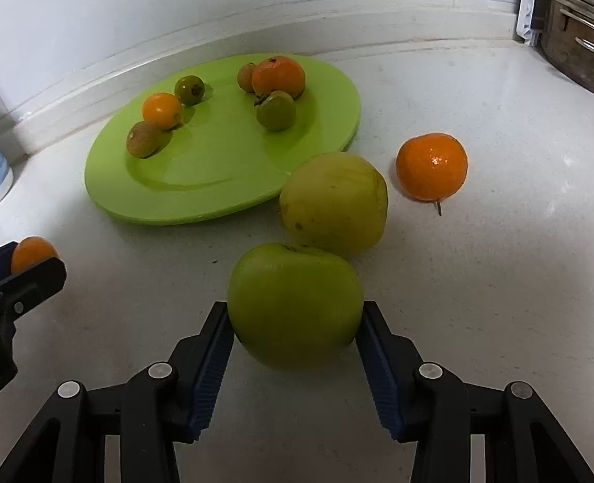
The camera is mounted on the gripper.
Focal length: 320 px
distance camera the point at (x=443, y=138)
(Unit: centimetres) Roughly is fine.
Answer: 15 cm.
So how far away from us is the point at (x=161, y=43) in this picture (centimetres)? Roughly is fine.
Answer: 27 cm.
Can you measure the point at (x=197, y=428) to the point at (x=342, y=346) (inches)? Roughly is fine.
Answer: 2 in.
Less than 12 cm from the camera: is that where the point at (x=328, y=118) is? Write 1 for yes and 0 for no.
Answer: 0
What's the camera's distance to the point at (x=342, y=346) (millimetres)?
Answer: 105 mm.
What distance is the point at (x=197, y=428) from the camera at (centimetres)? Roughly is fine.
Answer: 7 cm.
